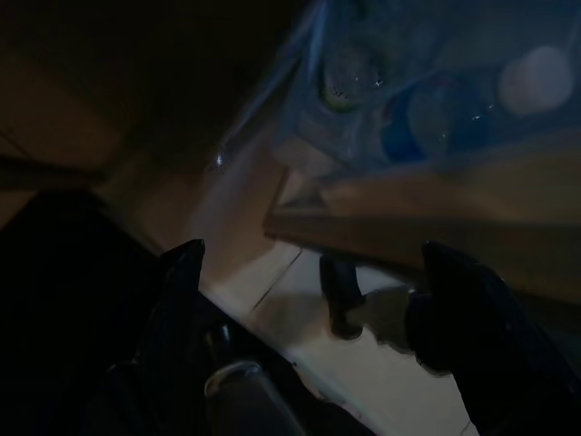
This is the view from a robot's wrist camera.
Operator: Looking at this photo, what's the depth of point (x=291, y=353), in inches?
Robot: It's roughly 29.8 in from the lens.
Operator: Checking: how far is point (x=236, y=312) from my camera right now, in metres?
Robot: Estimated at 0.736 m.
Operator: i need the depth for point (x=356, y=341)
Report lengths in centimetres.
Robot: That's 79.0 cm.
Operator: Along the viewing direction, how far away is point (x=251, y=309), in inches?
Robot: Roughly 29.2 in from the viewpoint.
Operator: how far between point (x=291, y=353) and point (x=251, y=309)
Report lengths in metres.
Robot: I get 0.126 m.
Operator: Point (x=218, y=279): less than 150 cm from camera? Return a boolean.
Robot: True
